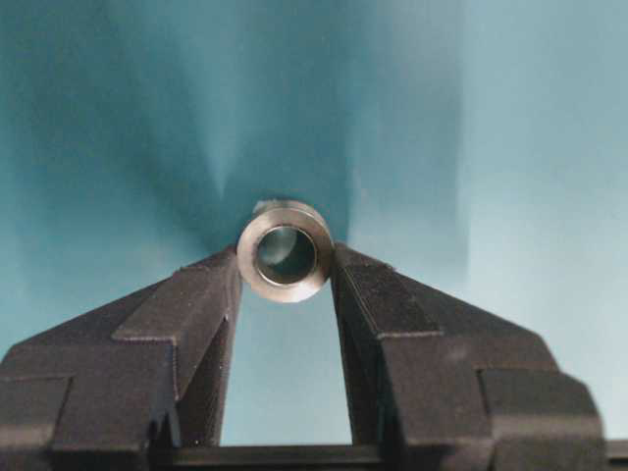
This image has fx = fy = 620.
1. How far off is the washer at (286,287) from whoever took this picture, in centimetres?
It's 15.6 centimetres away.
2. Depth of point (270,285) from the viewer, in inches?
The depth is 6.1 inches.
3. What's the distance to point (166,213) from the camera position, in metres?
0.139 metres.
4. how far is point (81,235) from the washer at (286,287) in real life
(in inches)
About 2.0 inches.
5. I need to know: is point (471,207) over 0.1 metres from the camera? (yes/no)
Yes
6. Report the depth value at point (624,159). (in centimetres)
I'd estimate 13.9 centimetres.
